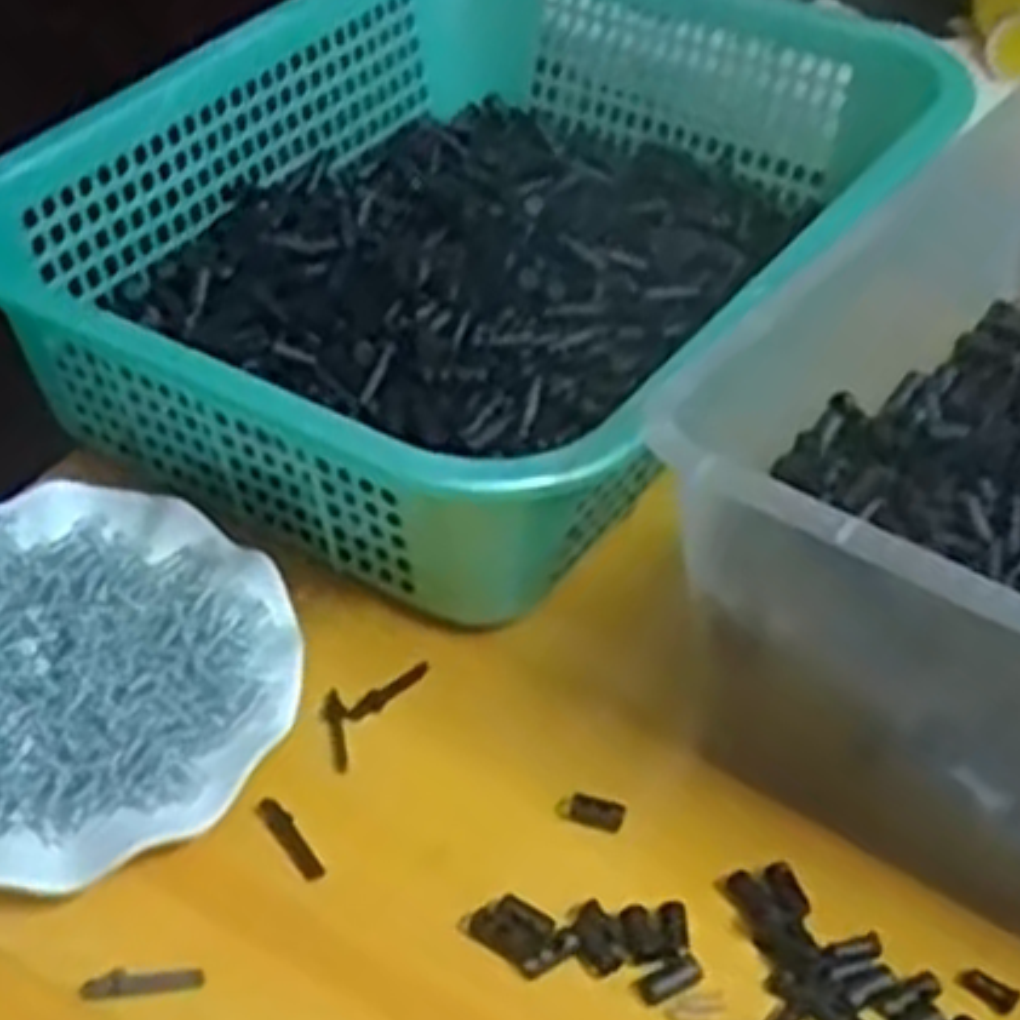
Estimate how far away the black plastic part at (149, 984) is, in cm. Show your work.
Edges: (80, 986), (205, 980)
True size ≈ 3.8 cm
Size in pixels = √((205 - 80)² + (986 - 980)²) = 125 px
Focal length ≈ 1650 px
Depth = focal length × true size / size in pixels = 1650 × 3.8 / 125 = 50.2 cm
